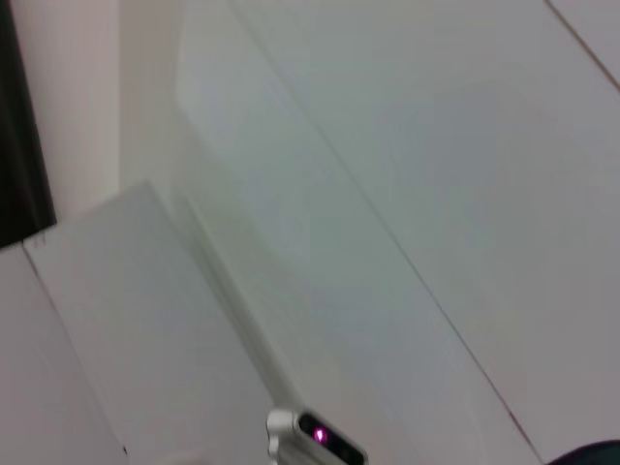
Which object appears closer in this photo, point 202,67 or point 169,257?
point 202,67

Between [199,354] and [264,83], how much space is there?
2.633ft

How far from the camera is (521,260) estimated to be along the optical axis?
65.3 centimetres

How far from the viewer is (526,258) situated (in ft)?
2.120

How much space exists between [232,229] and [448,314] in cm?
66.5

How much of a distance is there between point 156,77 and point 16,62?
1692 mm

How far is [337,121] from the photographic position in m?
0.829

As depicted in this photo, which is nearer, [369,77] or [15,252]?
[369,77]

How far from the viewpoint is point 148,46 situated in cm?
130.5

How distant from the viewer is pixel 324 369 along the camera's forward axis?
1.219 metres

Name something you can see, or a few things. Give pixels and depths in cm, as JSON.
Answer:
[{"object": "pink light", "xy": [316, 433], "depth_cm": 48.2}]

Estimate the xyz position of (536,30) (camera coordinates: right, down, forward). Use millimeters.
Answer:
(196, -183, 529)

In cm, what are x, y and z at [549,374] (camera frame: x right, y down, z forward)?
(26.9, 16.1, 68.4)

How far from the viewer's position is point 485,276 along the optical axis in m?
0.710

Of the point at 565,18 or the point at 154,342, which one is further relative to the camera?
the point at 154,342

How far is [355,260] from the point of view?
939 millimetres

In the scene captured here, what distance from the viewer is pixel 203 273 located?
1.563 meters

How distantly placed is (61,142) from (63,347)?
1.320 meters
